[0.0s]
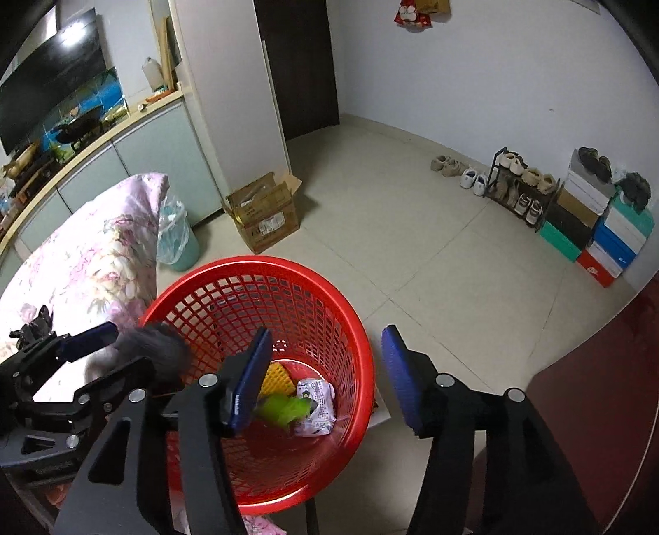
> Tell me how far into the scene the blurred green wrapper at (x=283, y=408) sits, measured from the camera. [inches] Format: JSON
{"estimate_in": 9.9}
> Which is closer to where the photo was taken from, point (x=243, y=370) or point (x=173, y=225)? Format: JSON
{"estimate": "point (x=243, y=370)"}
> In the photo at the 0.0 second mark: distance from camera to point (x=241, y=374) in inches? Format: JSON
{"estimate_in": 3.2}
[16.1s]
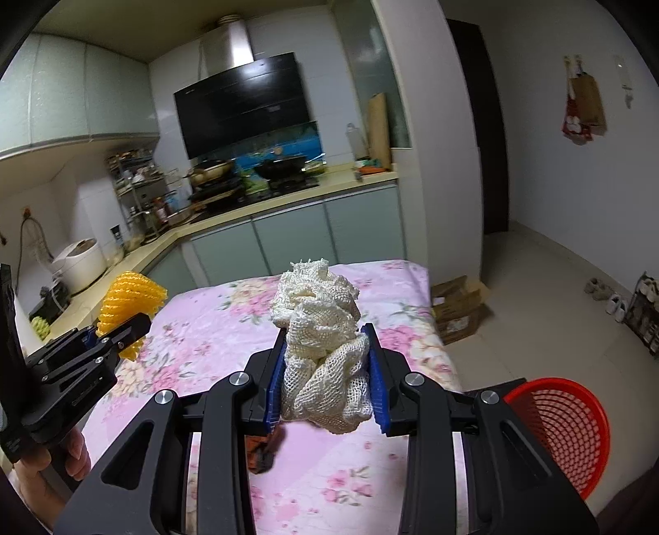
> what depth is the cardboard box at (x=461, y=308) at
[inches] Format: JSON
{"estimate_in": 40.7}
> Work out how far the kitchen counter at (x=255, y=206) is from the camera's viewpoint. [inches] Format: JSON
{"estimate_in": 46.1}
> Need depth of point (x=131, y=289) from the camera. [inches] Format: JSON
{"estimate_in": 6.1}
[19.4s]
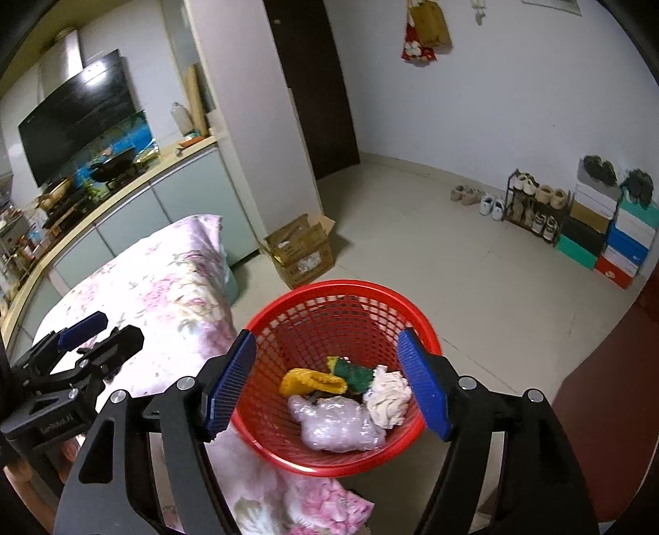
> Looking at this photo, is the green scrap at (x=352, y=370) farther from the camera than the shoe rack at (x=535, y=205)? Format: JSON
{"estimate": false}
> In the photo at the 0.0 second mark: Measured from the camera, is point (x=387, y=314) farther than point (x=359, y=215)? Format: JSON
{"estimate": false}
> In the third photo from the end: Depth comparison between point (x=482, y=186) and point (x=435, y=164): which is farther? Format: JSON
{"estimate": "point (x=435, y=164)"}
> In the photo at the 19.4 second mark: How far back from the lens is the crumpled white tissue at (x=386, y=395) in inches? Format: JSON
{"estimate_in": 10.1}
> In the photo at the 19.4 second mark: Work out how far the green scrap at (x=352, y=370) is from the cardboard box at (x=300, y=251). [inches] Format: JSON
{"estimate_in": 33.3}
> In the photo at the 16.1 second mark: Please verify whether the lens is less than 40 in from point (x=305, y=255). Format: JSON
{"estimate": false}
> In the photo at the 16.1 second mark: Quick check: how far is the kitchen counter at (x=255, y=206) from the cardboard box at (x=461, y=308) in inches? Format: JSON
{"estimate_in": 42.8}
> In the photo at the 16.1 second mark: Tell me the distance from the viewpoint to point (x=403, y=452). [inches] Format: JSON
{"estimate_in": 8.2}
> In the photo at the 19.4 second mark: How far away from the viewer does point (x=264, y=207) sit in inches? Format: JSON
{"estimate_in": 43.8}
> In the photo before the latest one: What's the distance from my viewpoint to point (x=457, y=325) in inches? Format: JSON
{"estimate_in": 42.1}
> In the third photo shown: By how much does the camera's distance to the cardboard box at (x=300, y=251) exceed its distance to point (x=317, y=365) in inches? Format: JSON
{"estimate_in": 30.8}
